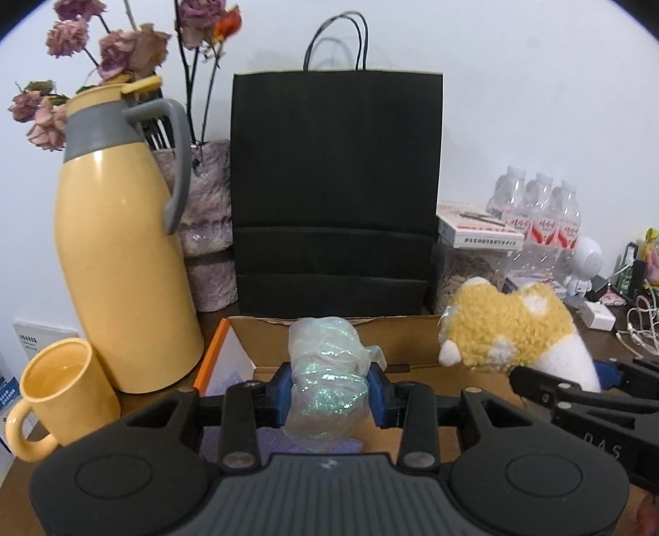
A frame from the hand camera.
In terms of distance to the camera, which is greater: the spot at pixel (480, 270) or the spot at pixel (562, 278)?

the spot at pixel (562, 278)

In terms of distance to the camera, which is greater: the spot at pixel (97, 266) or the spot at pixel (361, 252)?

the spot at pixel (361, 252)

i need the depth for the spot at pixel (379, 107)

I'd say 0.297m.

How long would a straight line from the spot at pixel (379, 107) to the spot at pixel (486, 379) be?

Just about 0.332m.

How far off is the spot at pixel (358, 320) from whoever took this picture?

Looks like 0.298m.

what is distance of the spot at pixel (486, 379) to the camera

Roughly 0.310m from the viewpoint.

